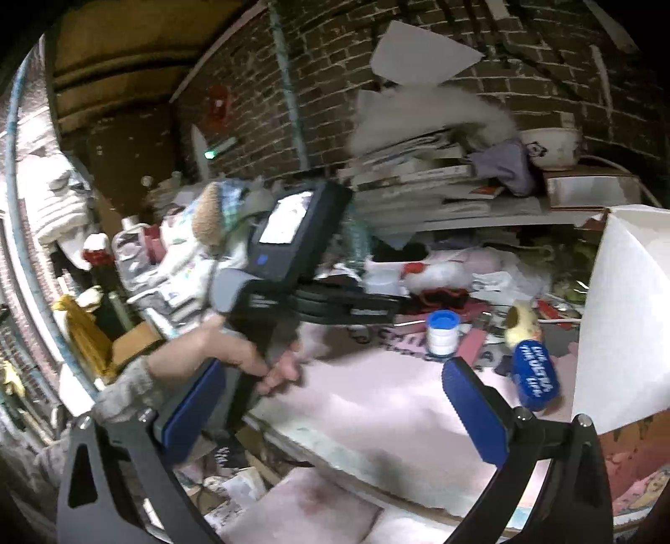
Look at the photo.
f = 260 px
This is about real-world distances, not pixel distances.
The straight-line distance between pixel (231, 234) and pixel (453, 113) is 48.0 cm.
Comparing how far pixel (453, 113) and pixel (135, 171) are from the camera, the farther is pixel (135, 171).
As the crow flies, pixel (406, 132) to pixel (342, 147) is 37.1 cm.
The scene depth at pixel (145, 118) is 107.1 cm.
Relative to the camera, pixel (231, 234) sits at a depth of 42.1 cm.
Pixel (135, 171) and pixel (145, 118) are 38.9 cm apart.
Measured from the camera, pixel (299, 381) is 22.7 cm away.
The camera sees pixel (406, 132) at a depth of 43.1 cm.
